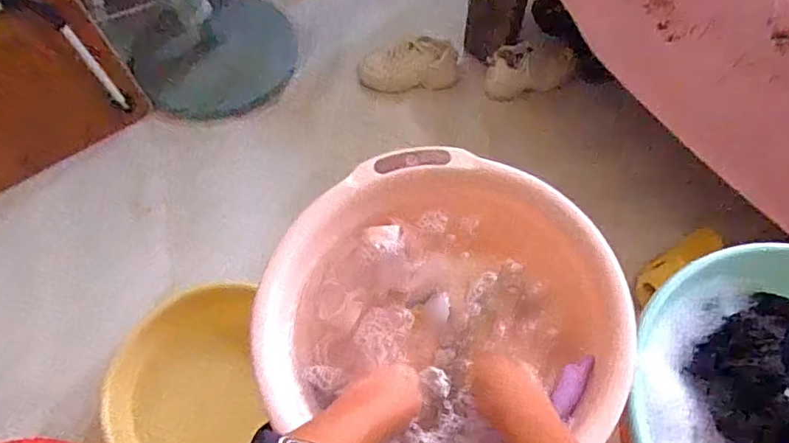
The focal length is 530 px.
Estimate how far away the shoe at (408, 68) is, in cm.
133.2
